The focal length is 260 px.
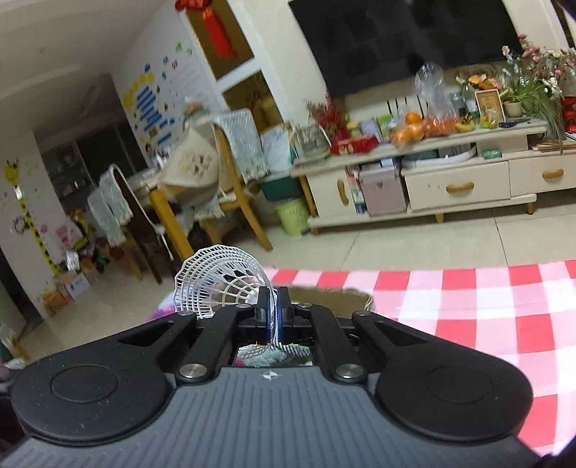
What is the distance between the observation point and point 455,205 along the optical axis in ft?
3.307

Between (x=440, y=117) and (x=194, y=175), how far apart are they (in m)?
1.275

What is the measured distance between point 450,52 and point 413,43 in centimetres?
19.0

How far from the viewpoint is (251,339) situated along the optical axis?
89 mm

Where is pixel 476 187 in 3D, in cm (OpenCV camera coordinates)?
(88.9, -17.5, 91.5)

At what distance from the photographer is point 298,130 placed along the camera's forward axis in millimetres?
1400

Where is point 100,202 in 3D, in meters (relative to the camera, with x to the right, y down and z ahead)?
(-1.217, -0.181, 1.604)

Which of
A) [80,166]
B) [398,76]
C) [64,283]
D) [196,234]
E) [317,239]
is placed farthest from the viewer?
[80,166]

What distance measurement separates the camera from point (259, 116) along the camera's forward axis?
5.538 ft

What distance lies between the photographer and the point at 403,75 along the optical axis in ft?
3.462

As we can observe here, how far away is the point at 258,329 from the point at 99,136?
4.419m

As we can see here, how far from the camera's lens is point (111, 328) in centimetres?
151.9

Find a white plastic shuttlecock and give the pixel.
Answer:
[216,284]

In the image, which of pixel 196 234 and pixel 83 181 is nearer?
pixel 196 234

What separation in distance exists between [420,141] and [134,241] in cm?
182.8

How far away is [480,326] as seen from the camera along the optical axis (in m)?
0.220

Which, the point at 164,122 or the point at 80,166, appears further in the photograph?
the point at 80,166

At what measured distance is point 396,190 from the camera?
1135 millimetres
